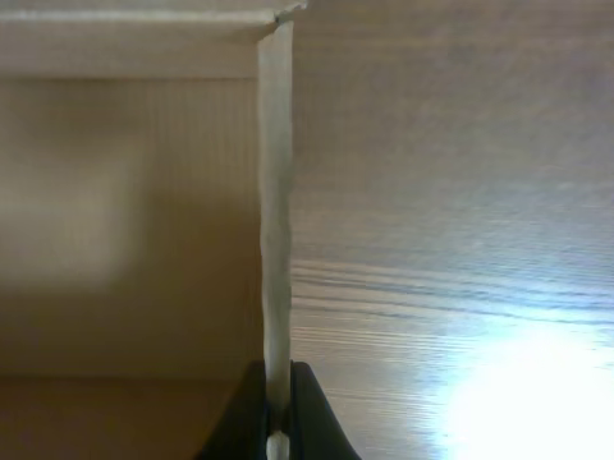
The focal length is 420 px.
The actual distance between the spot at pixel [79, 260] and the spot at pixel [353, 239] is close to 0.17 m.
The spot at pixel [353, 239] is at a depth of 0.29 m.
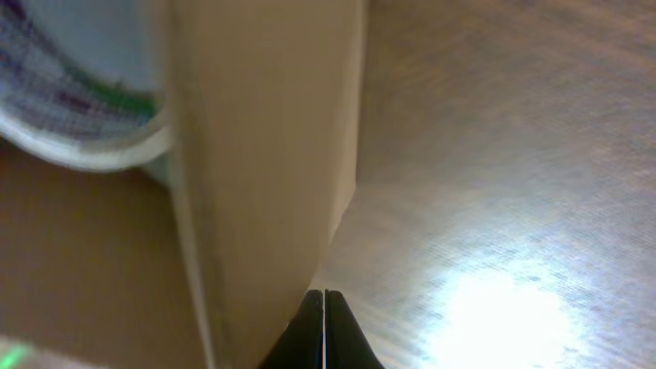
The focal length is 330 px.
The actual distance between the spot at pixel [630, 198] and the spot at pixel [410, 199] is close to 0.08 m.
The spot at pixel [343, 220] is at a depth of 0.15 m.
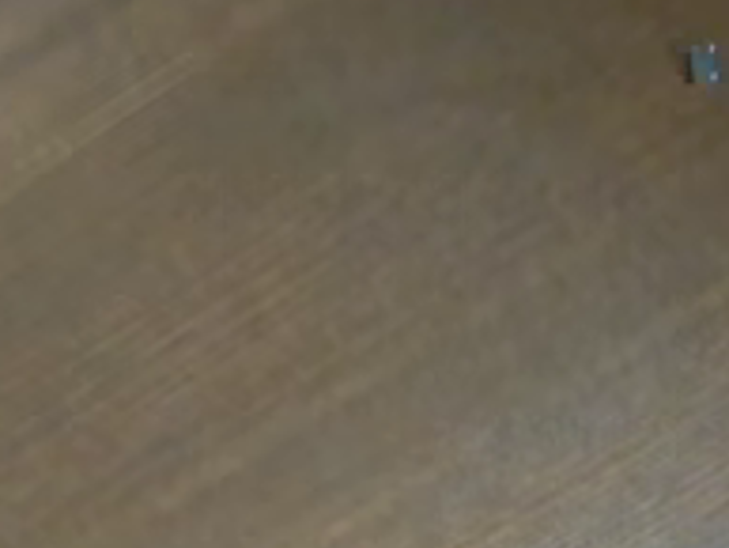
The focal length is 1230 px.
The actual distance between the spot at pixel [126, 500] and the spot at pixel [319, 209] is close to 0.13 m.
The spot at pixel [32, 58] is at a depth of 0.49 m.
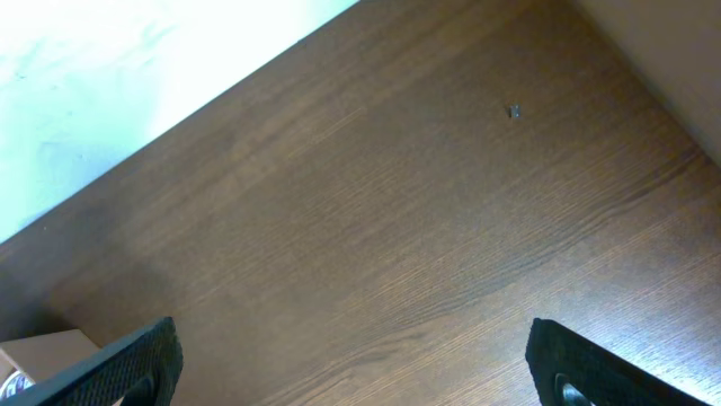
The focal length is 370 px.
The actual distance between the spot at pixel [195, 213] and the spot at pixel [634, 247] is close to 0.54 m.
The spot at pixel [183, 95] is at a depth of 0.49 m.
